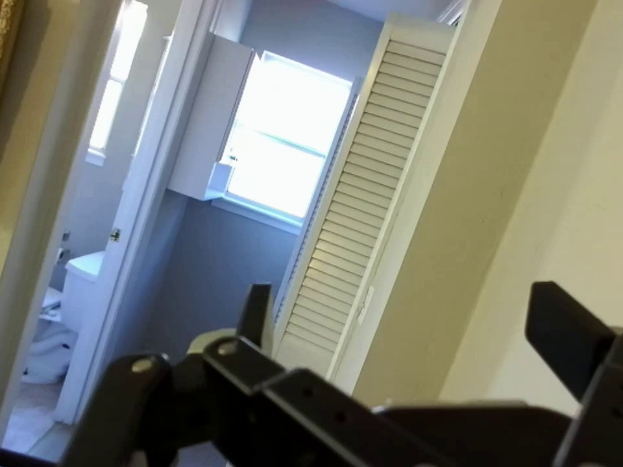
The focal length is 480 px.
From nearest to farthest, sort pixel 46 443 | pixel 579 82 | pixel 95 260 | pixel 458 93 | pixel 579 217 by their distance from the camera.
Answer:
pixel 579 217, pixel 579 82, pixel 458 93, pixel 46 443, pixel 95 260

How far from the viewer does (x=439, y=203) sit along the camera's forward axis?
115.3 cm

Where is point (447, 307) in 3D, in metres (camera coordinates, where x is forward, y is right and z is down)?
(1.183, 0.339, 0.186)

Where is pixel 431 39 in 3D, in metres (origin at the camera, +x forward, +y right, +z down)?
(1.518, 0.381, -0.617)

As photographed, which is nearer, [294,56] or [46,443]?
[46,443]

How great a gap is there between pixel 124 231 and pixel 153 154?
38.8cm

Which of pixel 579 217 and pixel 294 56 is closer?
pixel 579 217

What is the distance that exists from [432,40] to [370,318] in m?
0.902

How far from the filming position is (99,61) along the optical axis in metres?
1.191

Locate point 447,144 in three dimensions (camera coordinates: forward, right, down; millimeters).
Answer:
(1137, 325, -213)

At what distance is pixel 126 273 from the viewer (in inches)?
89.48

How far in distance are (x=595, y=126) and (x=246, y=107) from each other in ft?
6.649

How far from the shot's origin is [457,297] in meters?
1.180

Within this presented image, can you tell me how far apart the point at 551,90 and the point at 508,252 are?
395mm

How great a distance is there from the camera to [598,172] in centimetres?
88.7

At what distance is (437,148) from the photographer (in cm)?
121.2

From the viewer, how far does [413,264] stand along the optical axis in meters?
1.168

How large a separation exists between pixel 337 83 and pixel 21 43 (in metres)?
1.842

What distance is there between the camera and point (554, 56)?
1.109m

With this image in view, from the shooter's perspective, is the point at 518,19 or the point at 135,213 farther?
the point at 135,213

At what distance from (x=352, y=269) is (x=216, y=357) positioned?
1496 millimetres

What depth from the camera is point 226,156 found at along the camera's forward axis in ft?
8.104

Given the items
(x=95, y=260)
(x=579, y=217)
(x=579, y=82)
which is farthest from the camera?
(x=95, y=260)
